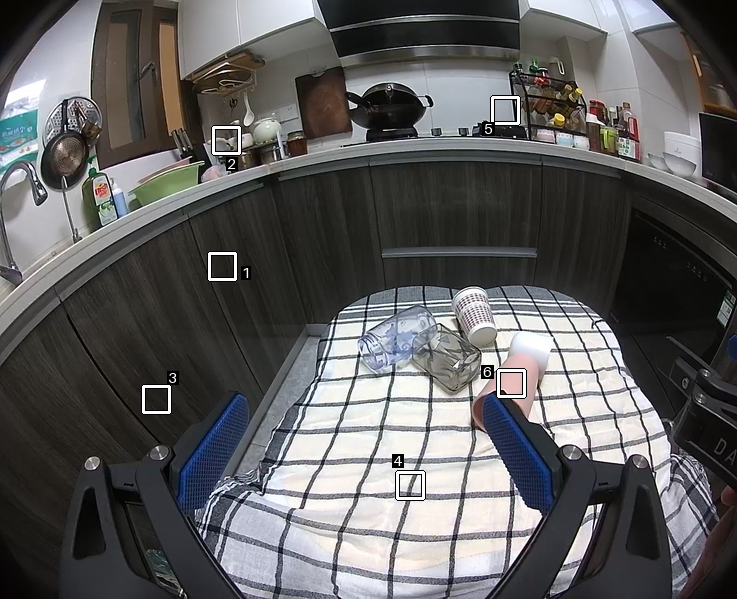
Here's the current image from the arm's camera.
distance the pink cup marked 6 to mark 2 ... 163.5 centimetres
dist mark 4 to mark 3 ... 57.3 centimetres
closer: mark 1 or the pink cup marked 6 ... The pink cup marked 6
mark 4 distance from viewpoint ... 28.1 centimetres
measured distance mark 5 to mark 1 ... 147.3 centimetres
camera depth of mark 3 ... 49.8 centimetres
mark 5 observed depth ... 103.7 centimetres
